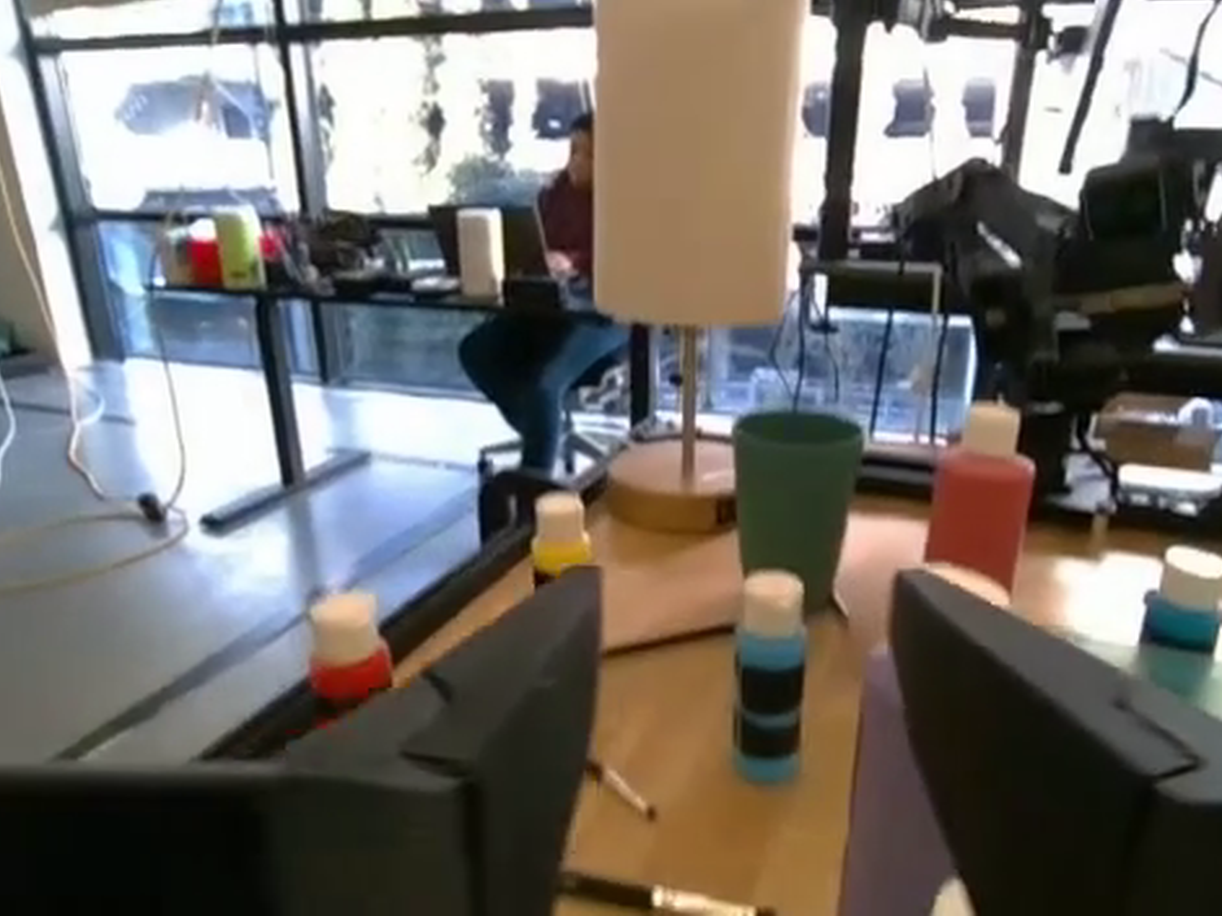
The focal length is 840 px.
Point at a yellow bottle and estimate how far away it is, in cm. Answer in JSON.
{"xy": [564, 543], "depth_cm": 47.5}
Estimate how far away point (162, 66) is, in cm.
401.2
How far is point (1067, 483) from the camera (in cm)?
71.6
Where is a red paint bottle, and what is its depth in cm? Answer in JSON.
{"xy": [351, 660], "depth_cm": 36.1}
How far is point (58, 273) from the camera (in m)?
4.29
